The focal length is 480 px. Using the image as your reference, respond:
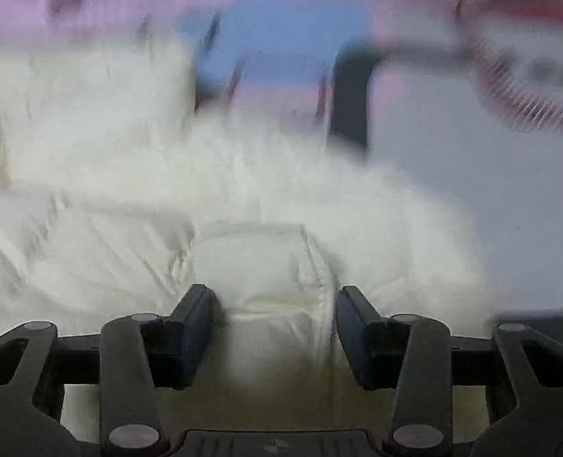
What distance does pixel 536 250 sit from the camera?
22.7 cm

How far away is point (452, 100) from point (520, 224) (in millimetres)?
109

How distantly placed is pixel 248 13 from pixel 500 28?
227 millimetres

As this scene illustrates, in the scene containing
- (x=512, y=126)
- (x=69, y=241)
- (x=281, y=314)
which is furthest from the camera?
(x=512, y=126)

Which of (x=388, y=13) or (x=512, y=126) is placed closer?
(x=512, y=126)

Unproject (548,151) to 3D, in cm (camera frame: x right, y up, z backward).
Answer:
(17.0, 4.6, -27.5)

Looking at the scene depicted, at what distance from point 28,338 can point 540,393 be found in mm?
92

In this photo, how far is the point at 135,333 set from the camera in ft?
0.308

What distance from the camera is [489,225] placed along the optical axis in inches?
9.39

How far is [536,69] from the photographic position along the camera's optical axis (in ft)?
1.106

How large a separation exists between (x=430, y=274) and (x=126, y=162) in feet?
0.468

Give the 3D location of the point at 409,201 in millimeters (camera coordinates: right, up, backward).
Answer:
(45, 9, -170)

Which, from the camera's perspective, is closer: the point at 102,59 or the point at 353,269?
the point at 353,269

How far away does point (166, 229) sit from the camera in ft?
0.551

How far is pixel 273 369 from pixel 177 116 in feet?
0.483

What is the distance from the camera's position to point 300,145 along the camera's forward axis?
191 mm

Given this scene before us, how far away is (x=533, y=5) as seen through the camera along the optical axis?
35.29 inches

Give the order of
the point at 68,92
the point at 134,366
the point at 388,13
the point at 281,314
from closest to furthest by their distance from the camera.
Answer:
the point at 134,366
the point at 281,314
the point at 68,92
the point at 388,13

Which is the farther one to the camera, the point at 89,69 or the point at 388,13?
the point at 388,13

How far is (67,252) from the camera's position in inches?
6.33

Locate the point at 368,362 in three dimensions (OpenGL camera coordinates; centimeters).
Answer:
(1.9, -3.0, -10.3)

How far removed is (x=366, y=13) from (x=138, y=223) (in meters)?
0.309

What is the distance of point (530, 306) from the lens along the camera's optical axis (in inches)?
8.12
